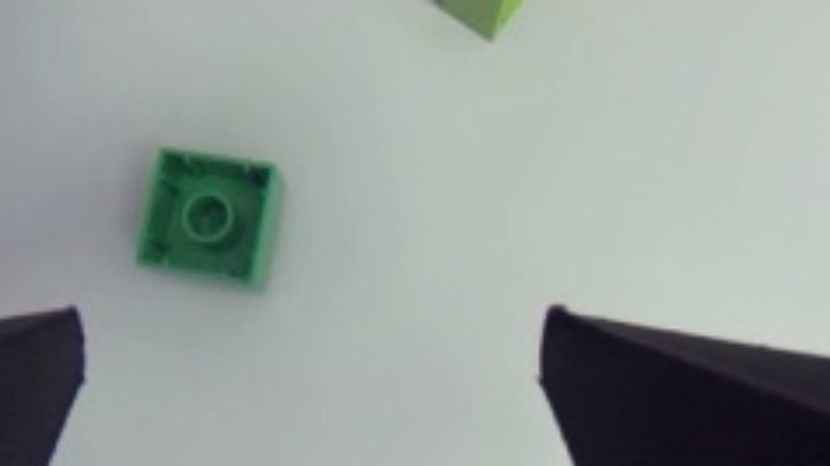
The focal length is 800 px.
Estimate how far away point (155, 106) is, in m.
0.235
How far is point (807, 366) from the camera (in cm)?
6.2
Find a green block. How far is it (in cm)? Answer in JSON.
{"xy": [218, 194], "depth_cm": 19.9}
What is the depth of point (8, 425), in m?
0.079
